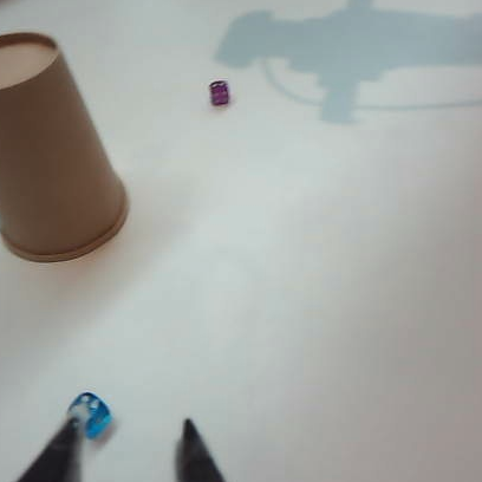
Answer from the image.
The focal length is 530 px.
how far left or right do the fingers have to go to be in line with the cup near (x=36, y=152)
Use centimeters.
left: 5.6
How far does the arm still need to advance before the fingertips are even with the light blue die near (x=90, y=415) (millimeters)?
76
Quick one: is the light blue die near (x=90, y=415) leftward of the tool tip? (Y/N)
Y
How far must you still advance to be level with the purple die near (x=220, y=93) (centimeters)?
28.3
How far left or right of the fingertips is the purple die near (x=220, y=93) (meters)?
right: 0.032
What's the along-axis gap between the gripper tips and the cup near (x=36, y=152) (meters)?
0.157
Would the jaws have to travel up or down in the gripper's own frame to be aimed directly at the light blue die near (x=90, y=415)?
down
